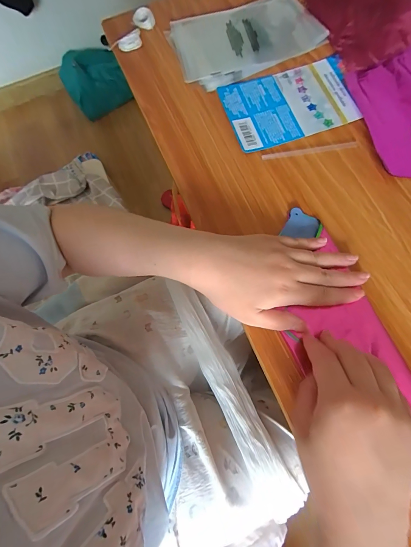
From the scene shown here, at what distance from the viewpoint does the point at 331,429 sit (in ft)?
0.579

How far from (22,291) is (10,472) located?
0.175m

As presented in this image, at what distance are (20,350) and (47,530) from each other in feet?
0.444

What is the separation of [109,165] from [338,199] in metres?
1.638

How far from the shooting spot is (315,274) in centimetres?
26.4

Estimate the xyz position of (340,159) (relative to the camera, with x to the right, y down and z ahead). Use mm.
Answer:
(167, -139, 325)

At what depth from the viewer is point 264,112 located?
36.1 centimetres

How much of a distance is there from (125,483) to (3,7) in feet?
5.655

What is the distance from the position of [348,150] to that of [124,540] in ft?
1.499

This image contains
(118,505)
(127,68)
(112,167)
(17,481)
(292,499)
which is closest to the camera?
(17,481)

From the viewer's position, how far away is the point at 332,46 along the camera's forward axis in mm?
384

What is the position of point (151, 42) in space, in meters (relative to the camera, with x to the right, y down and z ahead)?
(-0.081, -0.359, 0.437)

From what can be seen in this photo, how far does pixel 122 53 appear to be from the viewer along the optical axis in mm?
432

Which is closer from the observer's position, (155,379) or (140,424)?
(140,424)

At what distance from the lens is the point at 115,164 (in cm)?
166.7

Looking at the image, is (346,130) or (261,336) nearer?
(261,336)

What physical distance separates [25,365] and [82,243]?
0.437 feet

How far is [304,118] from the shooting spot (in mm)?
354

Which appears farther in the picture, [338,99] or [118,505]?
[338,99]

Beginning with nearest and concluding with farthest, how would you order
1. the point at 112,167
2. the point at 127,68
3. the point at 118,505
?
the point at 118,505 → the point at 127,68 → the point at 112,167

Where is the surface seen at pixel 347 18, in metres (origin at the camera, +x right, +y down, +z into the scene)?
(0.217, -0.386, 0.406)

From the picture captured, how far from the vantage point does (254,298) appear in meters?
0.248

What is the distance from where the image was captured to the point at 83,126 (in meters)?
1.552
